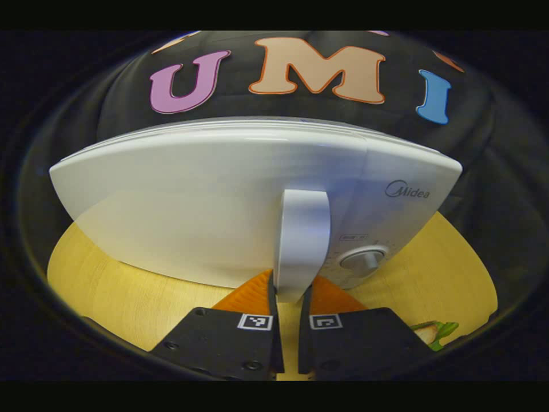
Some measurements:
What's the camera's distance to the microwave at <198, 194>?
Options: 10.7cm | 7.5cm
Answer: 10.7cm
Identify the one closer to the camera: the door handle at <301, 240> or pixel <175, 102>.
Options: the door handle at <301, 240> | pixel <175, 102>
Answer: the door handle at <301, 240>
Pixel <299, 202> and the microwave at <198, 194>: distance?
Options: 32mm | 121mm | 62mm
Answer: 62mm
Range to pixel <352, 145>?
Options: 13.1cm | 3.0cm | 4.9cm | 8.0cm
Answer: 8.0cm
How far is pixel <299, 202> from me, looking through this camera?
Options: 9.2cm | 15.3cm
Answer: 9.2cm
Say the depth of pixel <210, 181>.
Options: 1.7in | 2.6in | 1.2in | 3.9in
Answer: 3.9in
